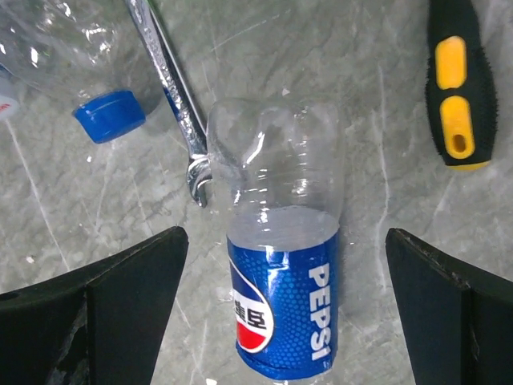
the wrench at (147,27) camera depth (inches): 7.4
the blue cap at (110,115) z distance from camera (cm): 17.4
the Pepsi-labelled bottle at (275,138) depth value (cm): 19.9
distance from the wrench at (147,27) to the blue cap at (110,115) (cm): 5.5
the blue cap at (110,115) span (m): 0.030
